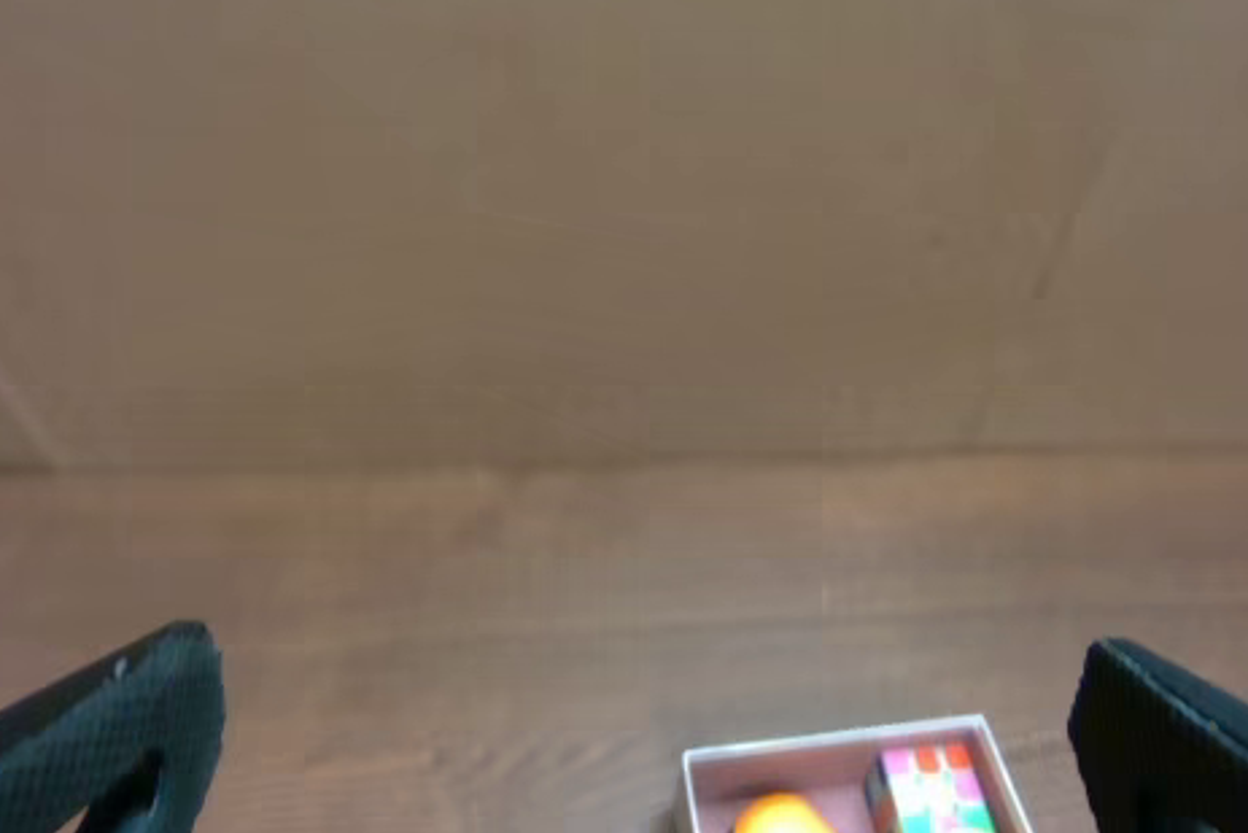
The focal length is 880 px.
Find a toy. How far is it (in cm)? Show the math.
Pixel: (923, 785)
Endpoints: (866, 789), (979, 789)
Apparent size = 979 - 866 = 113 px
Physical size ≈ 7.0 cm
Distance from the camera = focal length * physical size / apparent size = 880 * 7.0 / 113 = 54.5 cm
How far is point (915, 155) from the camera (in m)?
0.59
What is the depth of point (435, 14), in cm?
49.7
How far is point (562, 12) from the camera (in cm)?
50.1
